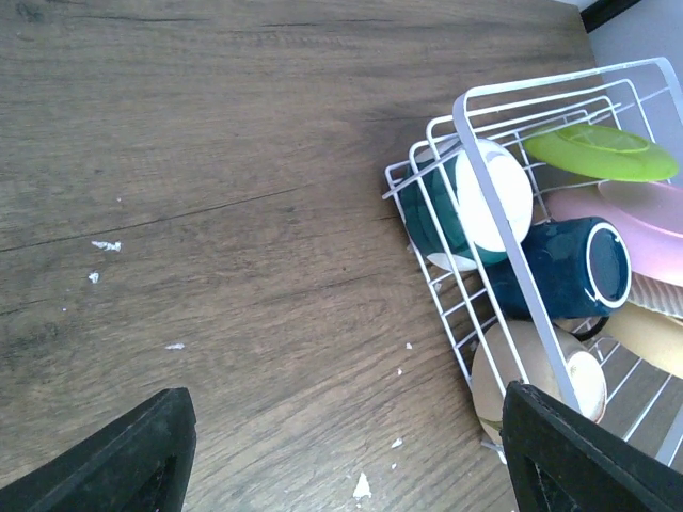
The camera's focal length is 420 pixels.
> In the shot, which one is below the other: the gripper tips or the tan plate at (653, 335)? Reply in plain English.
In the shot, the gripper tips are below the tan plate at (653, 335).
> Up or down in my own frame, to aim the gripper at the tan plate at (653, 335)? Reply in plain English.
To aim directly at the tan plate at (653, 335), the end effector must shift, in its own frame, down.
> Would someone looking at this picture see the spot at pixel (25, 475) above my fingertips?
No.
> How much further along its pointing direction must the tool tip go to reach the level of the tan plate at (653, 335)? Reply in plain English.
In the gripper's forward direction, the gap from the tips to the tan plate at (653, 335) measures 242 mm.
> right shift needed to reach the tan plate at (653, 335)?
yes
